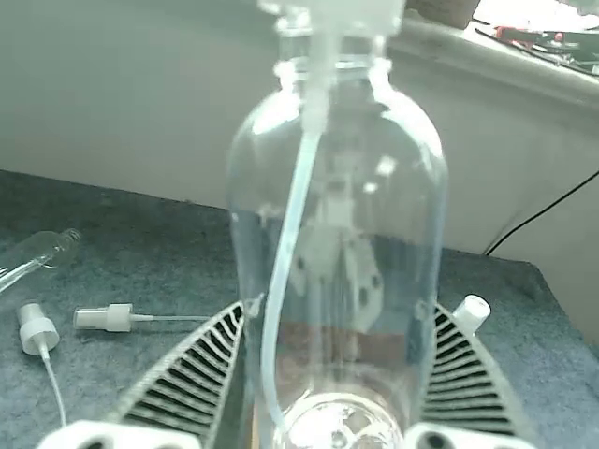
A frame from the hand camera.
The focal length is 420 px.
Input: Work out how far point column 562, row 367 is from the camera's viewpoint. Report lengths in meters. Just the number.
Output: 0.489
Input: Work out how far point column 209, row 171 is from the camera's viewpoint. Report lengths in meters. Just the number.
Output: 0.530
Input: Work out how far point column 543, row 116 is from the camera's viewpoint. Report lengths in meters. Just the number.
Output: 0.513
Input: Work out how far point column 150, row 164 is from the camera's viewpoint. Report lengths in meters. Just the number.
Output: 0.518
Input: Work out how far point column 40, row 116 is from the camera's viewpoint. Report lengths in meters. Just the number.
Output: 0.473
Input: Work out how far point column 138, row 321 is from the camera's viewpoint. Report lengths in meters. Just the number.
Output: 0.371
